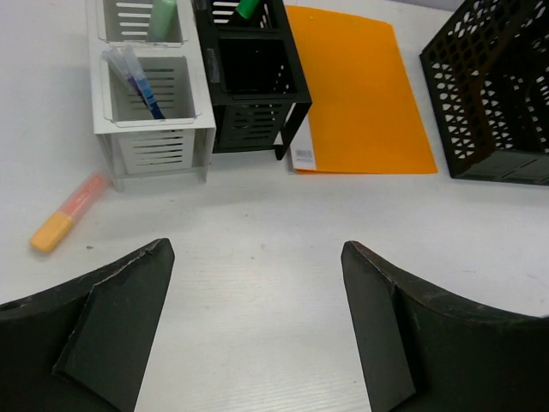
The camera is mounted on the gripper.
Query: In a horizontally mirrored copy of this shot, the orange highlighter at pixel column 77, row 205 sits on which side of the green highlighter at pixel column 160, row 16, left or right?
A: right B: left
Result: A
Query: Suppose a haze effect is added that grows stronger toward the bottom of the picture; which of the orange highlighter at pixel column 77, row 205 or the green highlighter at pixel column 160, row 16 looks hazier?
A: the green highlighter B: the orange highlighter
Result: B
Query: Suppose two grippers wait at opposite side edges of the image. Which one, left or right, has the longer reach to the orange highlighter at pixel column 77, row 205?
A: left B: right
Result: B
Query: If someone blew on the green highlighter at pixel column 160, row 16 from the side facing away from the middle of the photo, which way would it drift in the image, left or right?
A: right B: left
Result: A
Query: If the white organizer at pixel column 141, row 146 swapped spots with whatever lies at the centre of the frame, would the centre item head left or right?
A: left B: right
Result: A
Query: To slide the white organizer at pixel column 141, row 146 to the horizontal centre of the photo, which way should it move, right or left?
A: left B: right
Result: B
